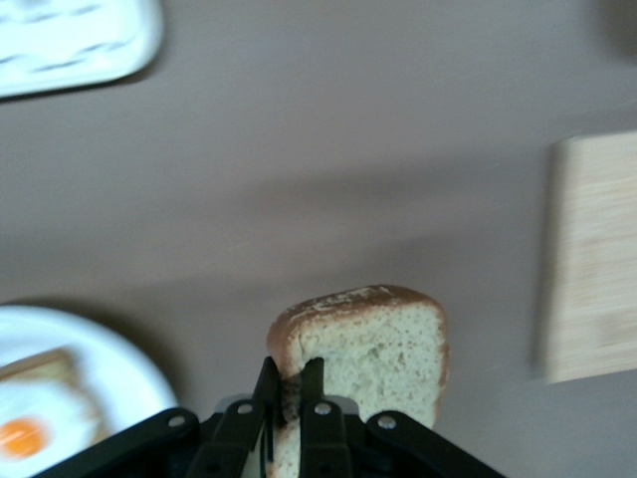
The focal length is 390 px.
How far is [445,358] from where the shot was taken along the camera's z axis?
0.581 ft

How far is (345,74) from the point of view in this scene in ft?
0.940

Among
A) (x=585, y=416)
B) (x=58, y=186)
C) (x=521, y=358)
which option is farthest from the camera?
(x=585, y=416)

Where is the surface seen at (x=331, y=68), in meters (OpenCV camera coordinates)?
(0.008, -0.128, 0.284)

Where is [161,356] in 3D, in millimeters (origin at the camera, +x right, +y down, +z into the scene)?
(-140, 101, 336)

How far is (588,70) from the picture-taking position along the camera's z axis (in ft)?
1.012

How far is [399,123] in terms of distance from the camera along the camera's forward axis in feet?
0.992

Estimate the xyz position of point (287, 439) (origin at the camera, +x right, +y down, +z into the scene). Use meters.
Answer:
(-0.013, 0.074, 0.143)

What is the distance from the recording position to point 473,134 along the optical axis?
31.2 cm

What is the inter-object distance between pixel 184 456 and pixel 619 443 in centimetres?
53.4

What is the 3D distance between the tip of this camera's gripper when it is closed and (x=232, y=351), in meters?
0.195

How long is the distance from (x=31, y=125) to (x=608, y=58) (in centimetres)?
44.3

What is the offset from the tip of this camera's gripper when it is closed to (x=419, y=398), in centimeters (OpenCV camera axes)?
(5.6, 1.3, 1.3)

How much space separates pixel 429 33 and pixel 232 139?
0.550 ft

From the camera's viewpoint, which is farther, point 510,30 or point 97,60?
point 510,30

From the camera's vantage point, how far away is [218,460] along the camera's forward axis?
8.8 centimetres

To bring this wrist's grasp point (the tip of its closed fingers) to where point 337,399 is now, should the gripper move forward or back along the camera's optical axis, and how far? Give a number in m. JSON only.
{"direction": "back", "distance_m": 0.023}

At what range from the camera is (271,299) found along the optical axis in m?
0.332

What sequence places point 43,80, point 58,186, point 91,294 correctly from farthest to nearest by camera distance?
point 91,294 → point 58,186 → point 43,80

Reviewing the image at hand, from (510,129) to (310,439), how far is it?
0.994ft

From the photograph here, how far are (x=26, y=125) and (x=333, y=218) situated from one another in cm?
23.3

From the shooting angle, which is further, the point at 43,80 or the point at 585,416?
the point at 585,416

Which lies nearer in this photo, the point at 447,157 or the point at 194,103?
the point at 194,103

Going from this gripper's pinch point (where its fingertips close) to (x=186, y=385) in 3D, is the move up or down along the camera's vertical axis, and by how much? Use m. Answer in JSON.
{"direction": "down", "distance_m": 0.072}

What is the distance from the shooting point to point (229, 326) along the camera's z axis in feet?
1.098

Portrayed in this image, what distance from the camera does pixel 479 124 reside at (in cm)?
31.0

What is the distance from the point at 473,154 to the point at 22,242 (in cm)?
36.3
